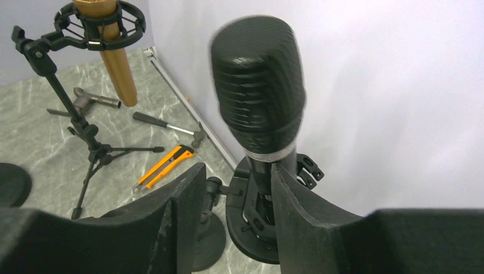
<question>Give the position of the black microphone in the camera frame (x right, y down, z forward), in centimeters.</question>
<answer>[0.4, -2.8, 9.8]</answer>
